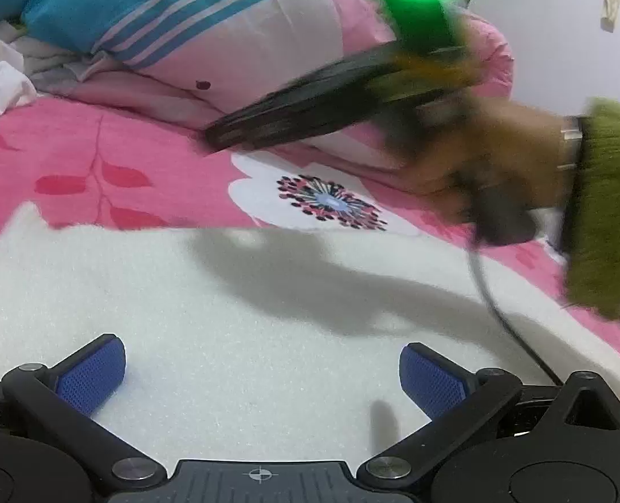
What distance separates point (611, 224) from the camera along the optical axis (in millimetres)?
193

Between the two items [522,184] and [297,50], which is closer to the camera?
[522,184]

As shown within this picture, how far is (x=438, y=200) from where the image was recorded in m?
0.23

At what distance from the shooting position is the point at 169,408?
13.4cm

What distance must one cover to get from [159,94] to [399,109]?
410 millimetres

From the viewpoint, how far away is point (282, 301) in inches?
8.58

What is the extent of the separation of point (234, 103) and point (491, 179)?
37.1 centimetres

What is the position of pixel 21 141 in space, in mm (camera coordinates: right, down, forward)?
(-269, -105, 329)

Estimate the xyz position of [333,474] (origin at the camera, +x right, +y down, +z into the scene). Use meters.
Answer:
(0.005, 0.035, 0.062)

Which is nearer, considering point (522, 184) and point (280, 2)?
point (522, 184)

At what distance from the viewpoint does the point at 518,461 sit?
6.0 cm

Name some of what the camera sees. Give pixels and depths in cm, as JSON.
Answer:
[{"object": "bed", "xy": [157, 166], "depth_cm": 39.4}, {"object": "pink bedspread", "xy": [123, 153], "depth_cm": 38.7}]

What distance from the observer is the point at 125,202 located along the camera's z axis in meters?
0.31

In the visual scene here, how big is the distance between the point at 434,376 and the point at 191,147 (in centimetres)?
41.5

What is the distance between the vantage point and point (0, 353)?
11.3 cm

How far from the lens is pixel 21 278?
0.15 metres

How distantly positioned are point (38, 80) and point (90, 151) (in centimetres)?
24.1
